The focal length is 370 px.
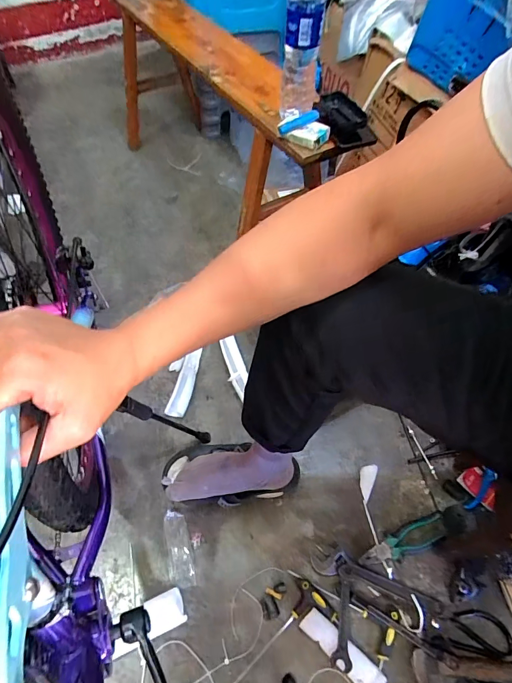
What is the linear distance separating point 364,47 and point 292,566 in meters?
1.31

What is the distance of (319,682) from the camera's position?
0.55 m

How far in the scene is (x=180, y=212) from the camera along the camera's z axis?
132.3 cm

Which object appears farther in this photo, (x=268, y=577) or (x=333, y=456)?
(x=333, y=456)

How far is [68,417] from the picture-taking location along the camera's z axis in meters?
0.24

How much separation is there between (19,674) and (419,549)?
697 millimetres

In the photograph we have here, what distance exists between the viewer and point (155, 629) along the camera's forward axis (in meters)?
0.57

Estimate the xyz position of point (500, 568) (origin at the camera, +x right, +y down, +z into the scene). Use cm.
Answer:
(44.9, 42.1, 64.4)

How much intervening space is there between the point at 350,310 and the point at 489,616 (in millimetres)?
652

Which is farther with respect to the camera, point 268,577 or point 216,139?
point 216,139

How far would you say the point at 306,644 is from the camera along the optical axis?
585mm

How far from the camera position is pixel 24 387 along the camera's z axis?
8.96 inches

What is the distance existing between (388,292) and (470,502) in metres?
0.59

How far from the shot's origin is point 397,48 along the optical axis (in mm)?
1017

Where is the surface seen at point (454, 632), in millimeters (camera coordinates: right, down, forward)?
(349, 513, 599)

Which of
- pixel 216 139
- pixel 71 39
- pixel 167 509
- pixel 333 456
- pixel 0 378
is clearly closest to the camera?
pixel 0 378

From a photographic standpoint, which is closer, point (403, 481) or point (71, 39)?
point (403, 481)

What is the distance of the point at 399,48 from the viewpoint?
39.97 inches

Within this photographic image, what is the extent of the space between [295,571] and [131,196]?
3.902 ft

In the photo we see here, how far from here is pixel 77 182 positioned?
4.293 ft

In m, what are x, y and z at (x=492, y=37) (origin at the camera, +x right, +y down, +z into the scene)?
(0.450, -0.569, 0.795)

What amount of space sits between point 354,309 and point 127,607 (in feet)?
2.16

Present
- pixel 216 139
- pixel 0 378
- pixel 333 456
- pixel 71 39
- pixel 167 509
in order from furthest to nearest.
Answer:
pixel 71 39 > pixel 216 139 > pixel 333 456 > pixel 167 509 > pixel 0 378
